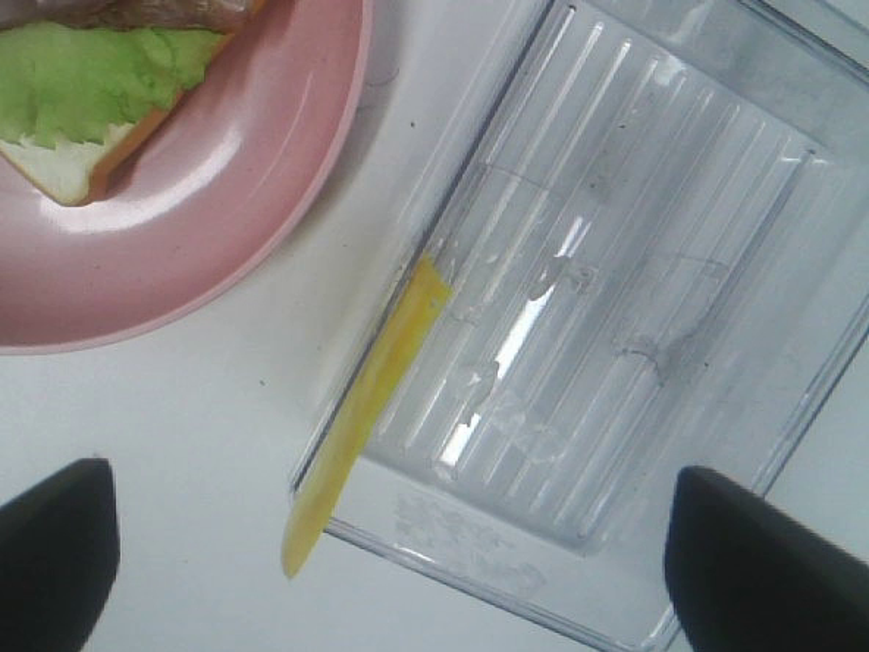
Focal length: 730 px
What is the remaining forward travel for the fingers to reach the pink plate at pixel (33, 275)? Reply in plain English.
Projected onto the approach axis, the distance from the fingertips to the pink plate at pixel (33, 275) comes to 126 mm.
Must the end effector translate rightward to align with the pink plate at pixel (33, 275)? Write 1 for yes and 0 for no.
0
